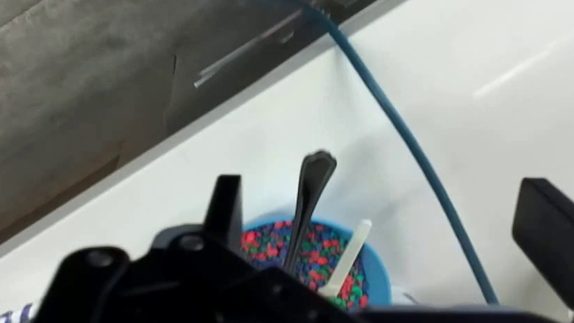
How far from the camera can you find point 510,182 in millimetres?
501

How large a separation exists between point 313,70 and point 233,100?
0.255ft

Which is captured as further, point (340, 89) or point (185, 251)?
point (340, 89)

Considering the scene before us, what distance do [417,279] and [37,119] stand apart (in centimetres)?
116.9

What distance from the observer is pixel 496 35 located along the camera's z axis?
456 mm

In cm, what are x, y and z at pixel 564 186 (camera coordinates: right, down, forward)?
(28.0, 2.5, 51.8)

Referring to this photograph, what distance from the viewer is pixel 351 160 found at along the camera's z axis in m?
0.443

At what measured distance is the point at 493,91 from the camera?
1.562 ft

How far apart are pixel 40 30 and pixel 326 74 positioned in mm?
1101

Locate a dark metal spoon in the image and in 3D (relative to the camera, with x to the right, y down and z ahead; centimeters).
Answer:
(312, 185), at (2.1, 1.9, 41.6)

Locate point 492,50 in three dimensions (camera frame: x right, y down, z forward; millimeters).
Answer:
(186, -101, 461)

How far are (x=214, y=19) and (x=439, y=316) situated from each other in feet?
4.317

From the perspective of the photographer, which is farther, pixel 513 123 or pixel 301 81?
pixel 513 123

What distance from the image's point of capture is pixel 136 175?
41.7 centimetres

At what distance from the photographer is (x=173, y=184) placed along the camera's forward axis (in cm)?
42.4

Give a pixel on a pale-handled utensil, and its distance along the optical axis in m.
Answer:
(349, 258), 0.397 m

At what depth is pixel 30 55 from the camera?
128.2cm

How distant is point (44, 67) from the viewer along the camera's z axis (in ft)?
4.253
